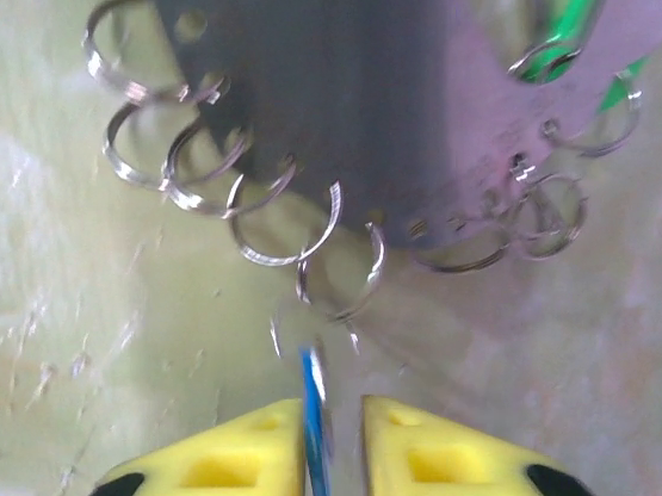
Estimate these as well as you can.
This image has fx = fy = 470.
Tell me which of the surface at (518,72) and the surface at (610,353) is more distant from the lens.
the surface at (610,353)

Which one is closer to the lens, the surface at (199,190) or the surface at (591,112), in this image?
the surface at (199,190)

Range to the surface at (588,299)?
13.6 centimeters

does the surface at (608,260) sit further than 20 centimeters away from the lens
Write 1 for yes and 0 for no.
0

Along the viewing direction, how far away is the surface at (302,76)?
8.7 centimeters

